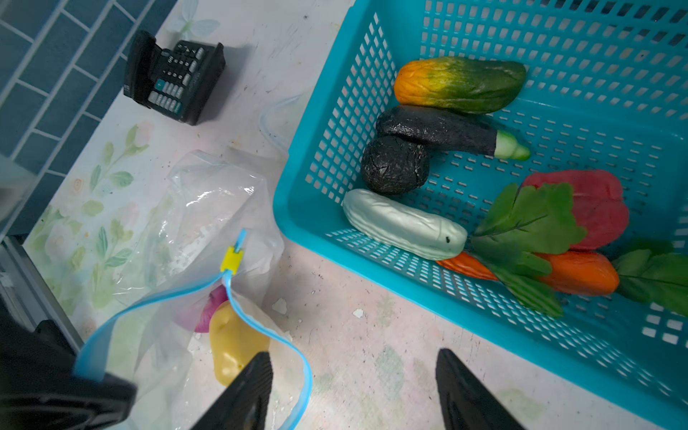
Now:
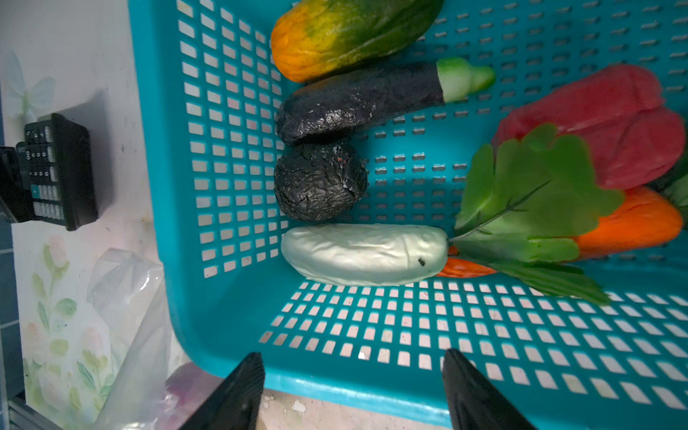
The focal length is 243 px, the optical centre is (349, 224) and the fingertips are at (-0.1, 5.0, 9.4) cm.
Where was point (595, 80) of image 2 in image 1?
[589, 173]
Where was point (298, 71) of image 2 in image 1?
[407, 95]
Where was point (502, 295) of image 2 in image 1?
[493, 297]
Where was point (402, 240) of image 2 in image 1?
[439, 221]
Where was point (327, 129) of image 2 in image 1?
[414, 135]
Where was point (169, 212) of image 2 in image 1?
[311, 126]
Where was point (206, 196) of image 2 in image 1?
[329, 132]
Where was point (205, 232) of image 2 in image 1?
[318, 153]
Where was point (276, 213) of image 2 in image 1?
[351, 174]
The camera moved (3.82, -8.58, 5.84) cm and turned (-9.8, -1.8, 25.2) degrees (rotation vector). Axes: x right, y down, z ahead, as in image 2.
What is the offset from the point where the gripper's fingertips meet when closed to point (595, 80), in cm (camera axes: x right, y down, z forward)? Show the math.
Match in image 1: (589, 173)
Lens distortion: small
Without the rotation = (589, 173) rotated by (9.8, 1.8, -25.2) degrees = (568, 12)
Shift in y = 12 − 80 = -68 px
Pixels from centre = 12 − 224 = -212 px
Depth = (focal length × move down − pixels from centre × move ahead) ÷ shift = (243 × (-8.58) − (-212) × 5.84) ÷ (-68) = (-2084.94 − (-1238.08)) ÷ (-68) = -846.86 ÷ (-68) = 12.5 cm
Right of the camera ≈ 12.6 cm
Down from the camera ≈ -7.1 cm
Offset = (right, down, depth) − fingertips = (12.6, -7.1, 12.5) − (-0.1, 5.0, 9.4) = (12.7, -12.1, 3.1) cm
Between the fingers? no
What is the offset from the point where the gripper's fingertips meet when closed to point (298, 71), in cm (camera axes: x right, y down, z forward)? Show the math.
Match in image 1: (407, 95)
Lens distortion: small
Without the rotation = (407, 95) rotated by (9.8, 1.8, -25.2) degrees = (344, 20)
Shift in y = 20 − 71 = -51 px
Pixels from centre = 20 − 224 = -204 px
Depth = (focal length × move down − pixels from centre × move ahead) ÷ shift = (243 × (-8.58) − (-204) × 5.84) ÷ (-51) = (-2084.94 − (-1191.36)) ÷ (-51) = -893.58 ÷ (-51) = 17.5 cm
Right of the camera ≈ -3.7 cm
Down from the camera ≈ -10.4 cm
Offset = (right, down, depth) − fingertips = (-3.7, -10.4, 17.5) − (-0.1, 5.0, 9.4) = (-3.6, -15.4, 8.1) cm
Between the fingers? no
